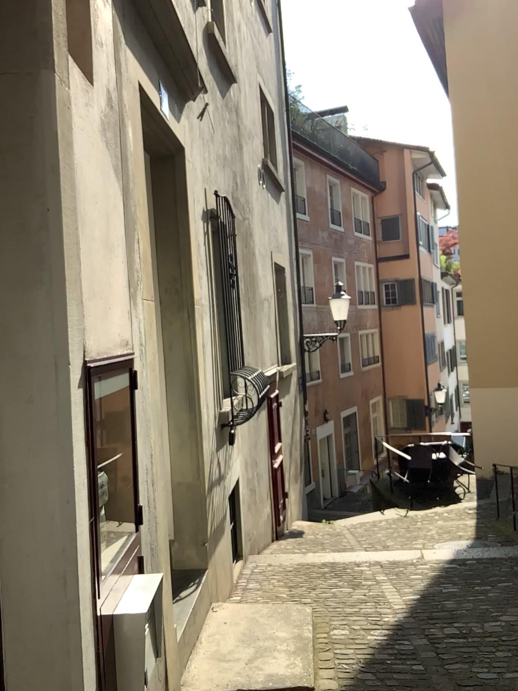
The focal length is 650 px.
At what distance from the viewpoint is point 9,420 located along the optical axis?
1786mm

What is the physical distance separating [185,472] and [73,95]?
9.00ft

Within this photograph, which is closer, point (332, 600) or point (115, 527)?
point (115, 527)

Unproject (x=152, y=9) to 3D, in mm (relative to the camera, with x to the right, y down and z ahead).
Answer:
(-526, -1654, 3181)

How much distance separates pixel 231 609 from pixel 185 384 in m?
1.44

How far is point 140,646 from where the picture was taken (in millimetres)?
2147

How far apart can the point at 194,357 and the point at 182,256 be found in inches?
27.5

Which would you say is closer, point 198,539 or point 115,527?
point 115,527

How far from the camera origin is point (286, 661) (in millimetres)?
3393

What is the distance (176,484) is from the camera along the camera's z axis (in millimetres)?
4207

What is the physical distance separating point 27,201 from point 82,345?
0.43 meters

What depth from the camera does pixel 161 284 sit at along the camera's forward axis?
4.34 m

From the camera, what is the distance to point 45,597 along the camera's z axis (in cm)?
180

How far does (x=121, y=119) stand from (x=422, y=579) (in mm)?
3902

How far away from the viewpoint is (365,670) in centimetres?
330

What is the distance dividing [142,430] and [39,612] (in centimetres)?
103

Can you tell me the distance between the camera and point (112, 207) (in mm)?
2338

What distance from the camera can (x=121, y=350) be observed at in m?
2.40

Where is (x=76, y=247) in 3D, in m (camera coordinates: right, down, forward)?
(-0.53, -0.28, 1.88)

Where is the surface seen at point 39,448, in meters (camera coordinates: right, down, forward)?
(-0.59, 0.28, 1.79)
